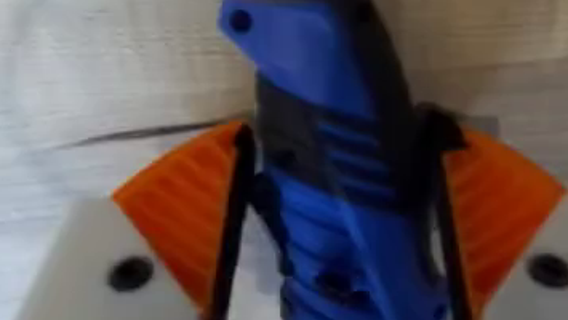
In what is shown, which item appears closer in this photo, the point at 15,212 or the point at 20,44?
the point at 20,44

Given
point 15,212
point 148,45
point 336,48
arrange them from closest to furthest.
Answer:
point 336,48
point 148,45
point 15,212

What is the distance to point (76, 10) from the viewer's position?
0.653 feet

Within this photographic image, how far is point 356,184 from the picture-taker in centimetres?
17.9

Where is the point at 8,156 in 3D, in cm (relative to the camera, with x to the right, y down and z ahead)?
(-9.9, -0.2, 21.9)

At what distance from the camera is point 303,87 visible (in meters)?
0.179

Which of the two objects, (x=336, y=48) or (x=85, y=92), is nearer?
(x=336, y=48)

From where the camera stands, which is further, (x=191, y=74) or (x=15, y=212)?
(x=15, y=212)

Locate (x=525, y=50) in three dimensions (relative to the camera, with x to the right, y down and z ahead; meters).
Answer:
(0.085, -0.039, 0.199)

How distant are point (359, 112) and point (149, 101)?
0.078 meters

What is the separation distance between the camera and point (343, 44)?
0.174m

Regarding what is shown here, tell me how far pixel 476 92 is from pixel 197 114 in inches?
3.94

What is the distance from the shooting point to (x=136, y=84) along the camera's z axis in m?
0.208

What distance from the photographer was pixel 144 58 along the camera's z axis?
0.670ft

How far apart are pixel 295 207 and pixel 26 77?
104 mm

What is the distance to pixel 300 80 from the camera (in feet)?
0.586

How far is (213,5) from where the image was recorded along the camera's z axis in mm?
197

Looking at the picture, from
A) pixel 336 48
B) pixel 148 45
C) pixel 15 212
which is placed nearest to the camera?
pixel 336 48

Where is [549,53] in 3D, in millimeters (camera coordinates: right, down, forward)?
(94, -38, 199)

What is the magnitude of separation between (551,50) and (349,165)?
3.43 inches

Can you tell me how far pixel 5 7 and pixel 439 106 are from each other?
0.152m

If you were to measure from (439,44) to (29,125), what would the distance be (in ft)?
0.485

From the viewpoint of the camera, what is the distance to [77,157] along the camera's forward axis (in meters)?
0.218
